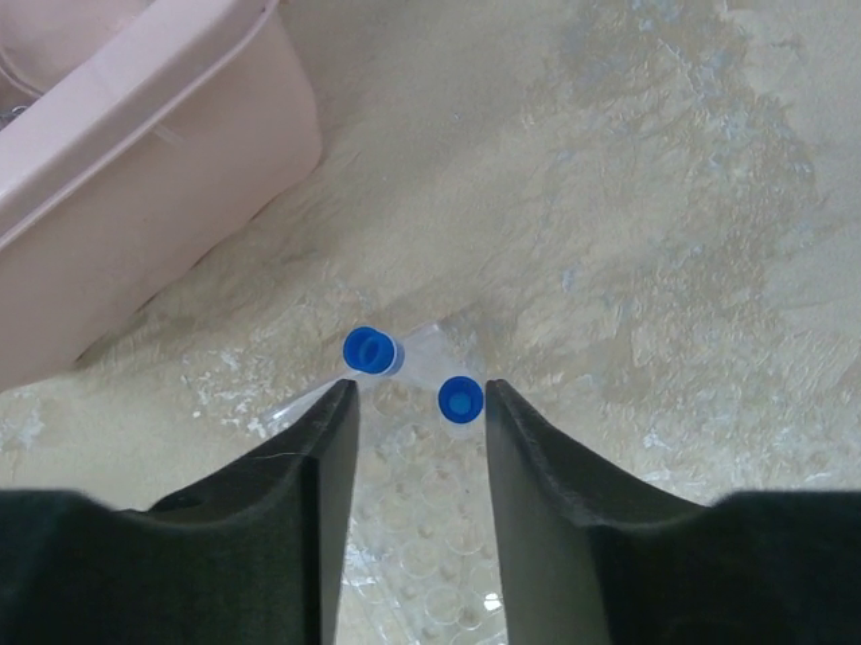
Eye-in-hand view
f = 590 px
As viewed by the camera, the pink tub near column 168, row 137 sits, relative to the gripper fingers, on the left.
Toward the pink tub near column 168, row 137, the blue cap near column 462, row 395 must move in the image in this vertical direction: up.
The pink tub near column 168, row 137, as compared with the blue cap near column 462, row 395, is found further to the left in the image.
